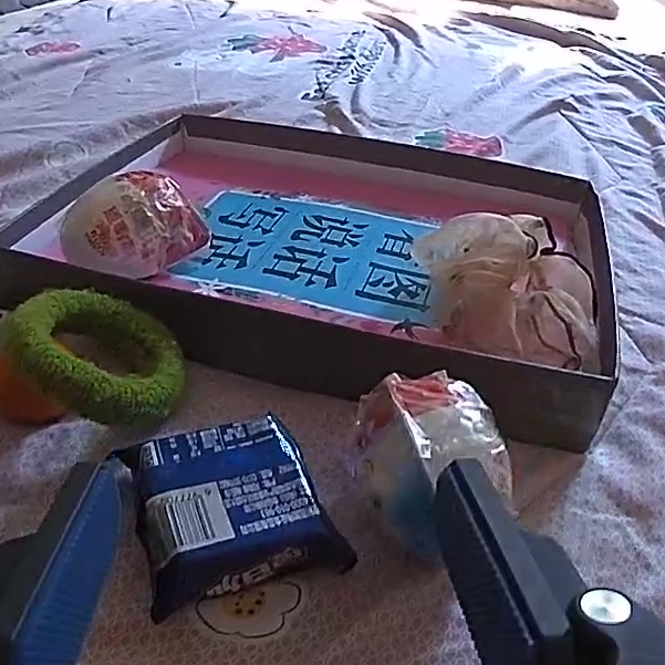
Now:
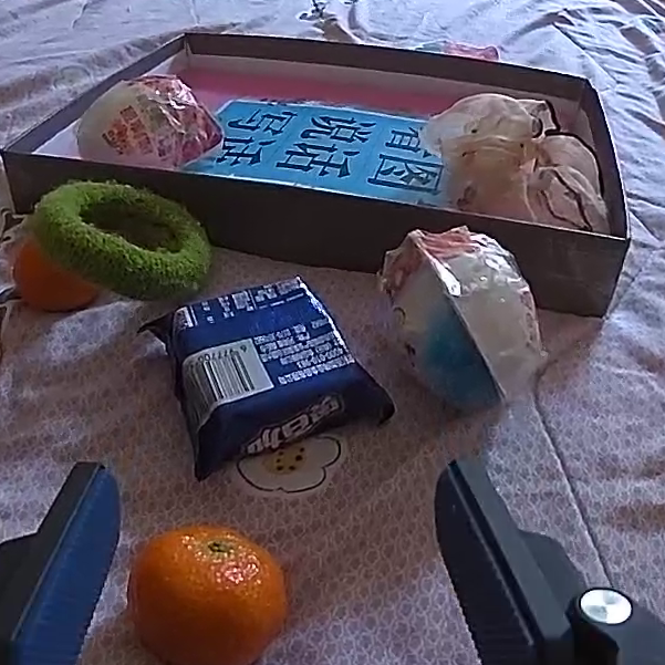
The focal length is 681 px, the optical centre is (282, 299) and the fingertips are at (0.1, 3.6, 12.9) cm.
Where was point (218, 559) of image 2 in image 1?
out of view
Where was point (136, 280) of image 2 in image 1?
[104, 409]
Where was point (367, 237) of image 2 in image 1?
[347, 363]
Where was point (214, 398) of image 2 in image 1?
[174, 545]
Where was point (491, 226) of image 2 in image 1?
[472, 366]
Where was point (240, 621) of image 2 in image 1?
out of view
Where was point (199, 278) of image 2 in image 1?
[171, 403]
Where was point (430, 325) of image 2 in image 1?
[398, 483]
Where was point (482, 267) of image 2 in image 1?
[455, 425]
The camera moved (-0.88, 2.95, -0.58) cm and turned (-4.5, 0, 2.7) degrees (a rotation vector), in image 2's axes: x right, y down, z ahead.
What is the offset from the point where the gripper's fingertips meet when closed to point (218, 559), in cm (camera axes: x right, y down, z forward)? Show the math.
In image 1: out of view, so can't triangulate
Depth by eye ≈ 15.9 cm
Right of the camera ≈ -1.6 cm
Down from the camera ≈ 6.4 cm
From the fingertips = (right, down, depth) - fingertips = (-1.6, 6.4, 15.9) - (0.1, 3.6, 12.9) = (-1.7, 2.8, 3.0) cm
Is that point where the fingertips would close? no
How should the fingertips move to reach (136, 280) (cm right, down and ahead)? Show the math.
In image 1: (104, 409)
Lens distortion: small
Corrected for the turn = (104, 409) rotated by (4.5, 0, -2.7) degrees = (110, 363)
Parallax in y = 363 - 280 = 83 px
Pixels from centre = 363 - 299 = 64 px
Depth = (focal length * move down - pixels from centre * move ahead) / parallax = (681 * 2.95 - 64 * (-0.58)) / 83 = (2008.95 - (-37.12)) / 83 = 2046.07 / 83 = 24.7 cm
Right of the camera = (x - centre x) * depth / focal length = (136 - 282) * 24.7 / 681 = -5.3 cm
Down from the camera = (y - centre y) * depth / focal length = (280 - 299) * 24.7 / 681 = -0.7 cm
From the fingertips = (right, down, depth) - fingertips = (-5.3, -0.7, 24.7) - (0.1, 3.6, 12.9) = (-5.4, -4.3, 11.8) cm
Is that point where the fingertips would close? no
